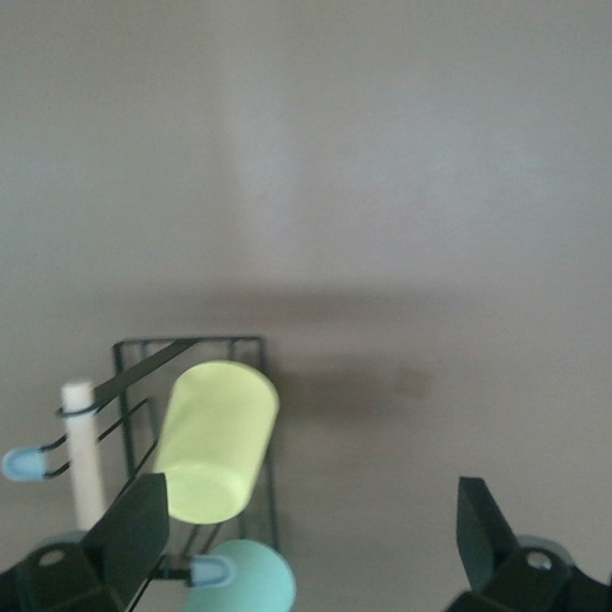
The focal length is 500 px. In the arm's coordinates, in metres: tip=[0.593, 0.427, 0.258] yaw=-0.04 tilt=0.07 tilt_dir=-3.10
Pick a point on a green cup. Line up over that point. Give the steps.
Green cup: at (246, 582)
Spot straight below the gripper: (355, 339)
Gap right in the image ≈ -0.065 m
Gap up in the image ≈ -0.133 m
Image right, in the arm's axes = (cos(yaw), sin(yaw)) = (cos(-0.04), sin(-0.04)) = (0.999, -0.040)
Image up, in the arm's axes = (-sin(yaw), cos(yaw)) = (0.040, 0.999)
Move = gap right × image right + gap up × image up = -0.065 × (0.999, -0.040) + (-0.133) × (0.040, 0.999) = (-0.070, -0.130) m
New position = tip + move = (0.593, 0.427) + (-0.070, -0.130) = (0.523, 0.297) m
Distance to move = √((-0.070)² + (-0.130)²) = 0.148 m
Lined up already (within 0.02 m)? 0.148 ≥ 0.02, so no
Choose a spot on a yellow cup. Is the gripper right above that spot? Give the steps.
Yellow cup: at (217, 439)
Spot straight below the gripper: (355, 339)
Gap right in the image ≈ -0.075 m
Gap up in the image ≈ -0.032 m
Image right, in the arm's axes = (cos(yaw), sin(yaw)) = (cos(-0.04), sin(-0.04)) = (0.999, -0.040)
Image up, in the arm's axes = (-sin(yaw), cos(yaw)) = (0.040, 0.999)
Move = gap right × image right + gap up × image up = -0.075 × (0.999, -0.040) + (-0.032) × (0.040, 0.999) = (-0.076, -0.029) m
New position = tip + move = (0.593, 0.427) + (-0.076, -0.029) = (0.517, 0.398) m
Distance to move = √((-0.076)² + (-0.029)²) = 0.081 m
Lined up (within 0.02 m)? 0.081 ≥ 0.02, so no
